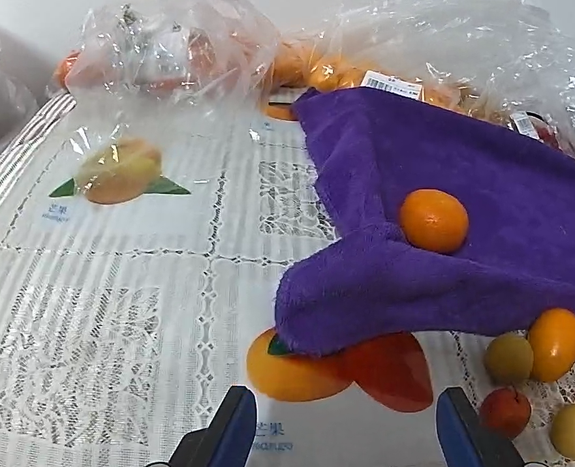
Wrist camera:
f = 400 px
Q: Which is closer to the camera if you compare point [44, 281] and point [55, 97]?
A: point [44, 281]
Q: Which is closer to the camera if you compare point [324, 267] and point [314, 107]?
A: point [324, 267]
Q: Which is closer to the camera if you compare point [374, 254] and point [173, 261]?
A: point [374, 254]
